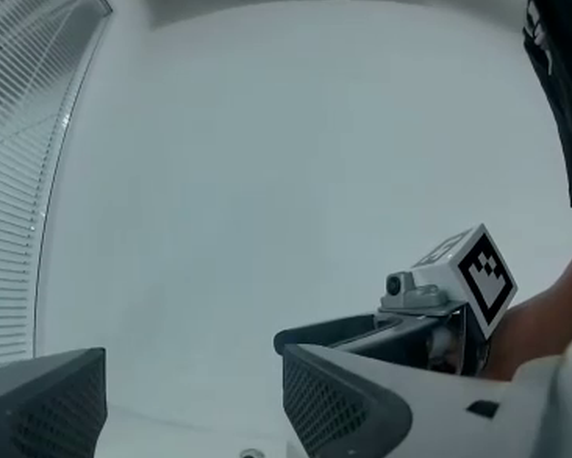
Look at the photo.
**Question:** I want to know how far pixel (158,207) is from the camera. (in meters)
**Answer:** Roughly 0.745 m.

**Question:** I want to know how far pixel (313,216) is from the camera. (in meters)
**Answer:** Roughly 0.770 m.

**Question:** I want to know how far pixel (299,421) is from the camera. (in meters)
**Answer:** Roughly 0.078 m.

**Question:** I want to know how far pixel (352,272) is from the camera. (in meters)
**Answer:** Roughly 0.738 m.

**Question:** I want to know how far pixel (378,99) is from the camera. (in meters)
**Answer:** Roughly 0.895 m.

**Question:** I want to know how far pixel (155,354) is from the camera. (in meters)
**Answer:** Roughly 0.631 m.

